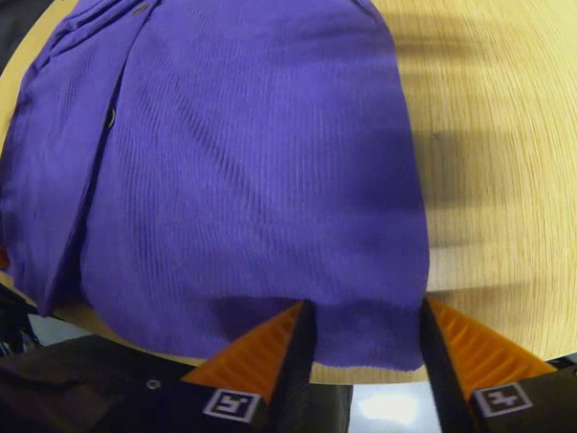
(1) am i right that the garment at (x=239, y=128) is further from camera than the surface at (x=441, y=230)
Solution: yes
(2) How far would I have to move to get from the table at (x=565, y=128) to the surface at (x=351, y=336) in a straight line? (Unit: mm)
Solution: approx. 176 mm
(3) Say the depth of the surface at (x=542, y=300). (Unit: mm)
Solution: approx. 114 mm
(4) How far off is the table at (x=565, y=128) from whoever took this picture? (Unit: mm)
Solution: approx. 114 mm
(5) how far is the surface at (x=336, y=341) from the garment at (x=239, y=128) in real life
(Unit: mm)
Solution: approx. 132 mm
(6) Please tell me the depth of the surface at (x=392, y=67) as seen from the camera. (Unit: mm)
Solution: approx. 142 mm
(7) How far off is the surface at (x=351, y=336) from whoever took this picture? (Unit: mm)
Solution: approx. 140 mm
